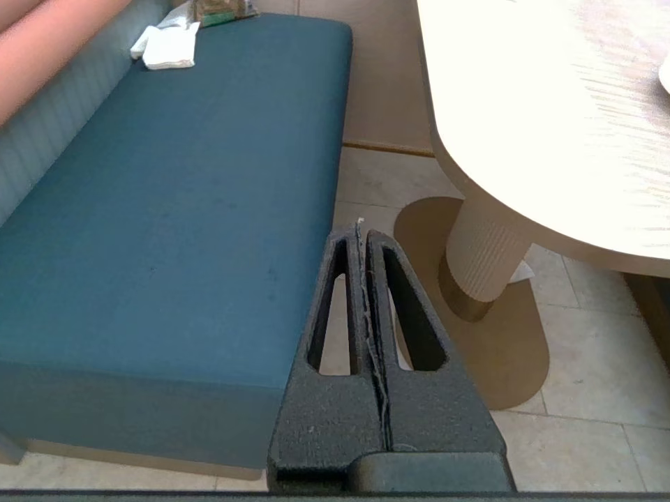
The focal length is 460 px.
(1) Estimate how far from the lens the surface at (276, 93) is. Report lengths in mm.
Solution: 972 millimeters.
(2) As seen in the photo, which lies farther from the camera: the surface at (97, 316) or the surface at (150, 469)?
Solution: The surface at (150, 469).
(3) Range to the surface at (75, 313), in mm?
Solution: 541 millimeters.
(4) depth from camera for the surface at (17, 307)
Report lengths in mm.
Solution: 535 millimeters.
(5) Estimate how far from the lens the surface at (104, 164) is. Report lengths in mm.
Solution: 751 millimeters.
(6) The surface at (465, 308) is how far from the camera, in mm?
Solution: 1164 millimeters.
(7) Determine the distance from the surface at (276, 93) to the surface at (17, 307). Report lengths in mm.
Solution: 653 millimeters.
